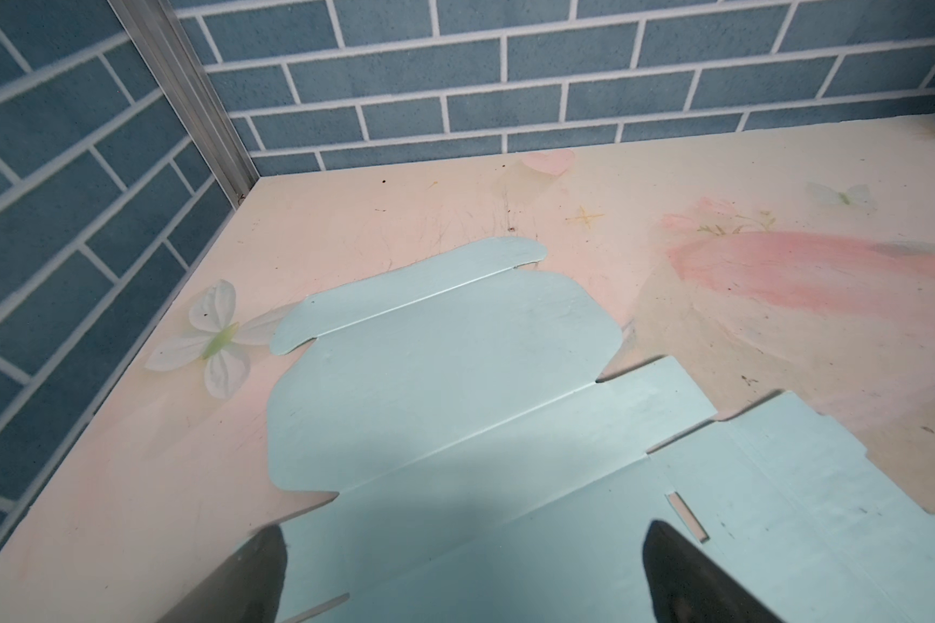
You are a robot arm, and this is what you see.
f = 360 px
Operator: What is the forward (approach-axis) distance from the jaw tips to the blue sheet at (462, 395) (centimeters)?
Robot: 11 centimetres.
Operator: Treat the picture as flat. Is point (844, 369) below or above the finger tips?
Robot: Above.
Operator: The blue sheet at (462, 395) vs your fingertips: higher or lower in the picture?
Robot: Higher.
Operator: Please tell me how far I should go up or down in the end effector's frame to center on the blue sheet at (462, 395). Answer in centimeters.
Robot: Down by 4 centimetres.
